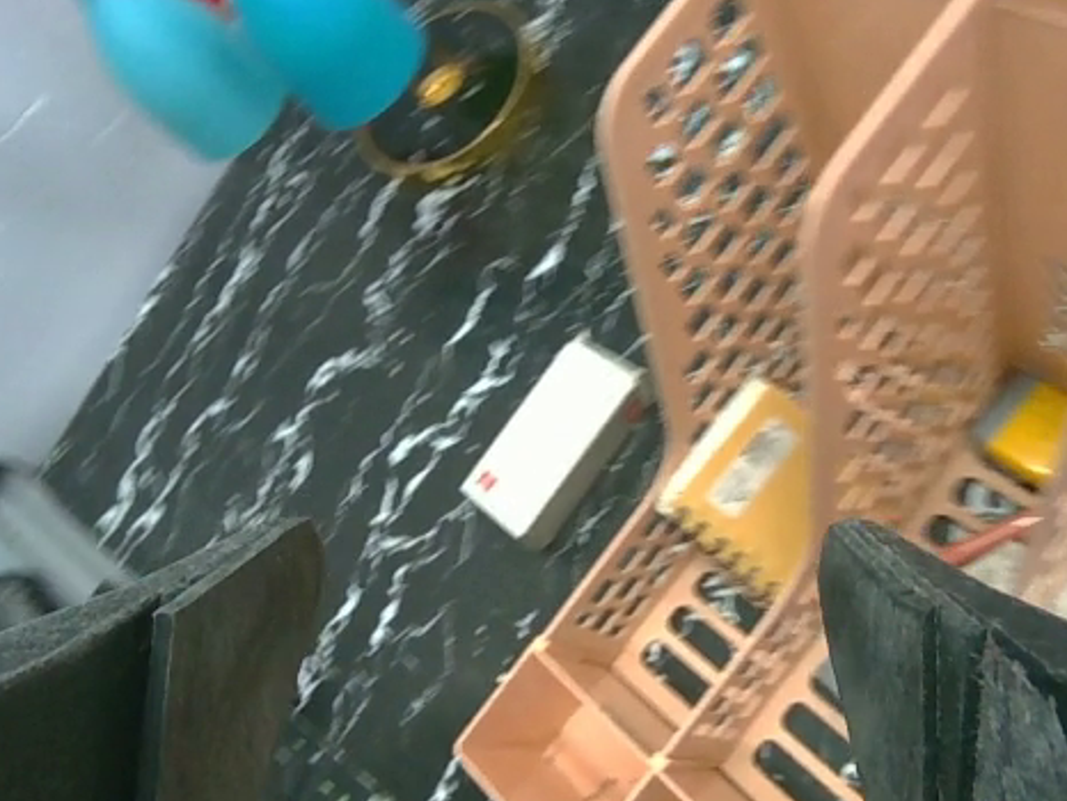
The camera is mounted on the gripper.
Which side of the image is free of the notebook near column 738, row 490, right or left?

Left.

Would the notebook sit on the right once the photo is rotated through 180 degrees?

No.

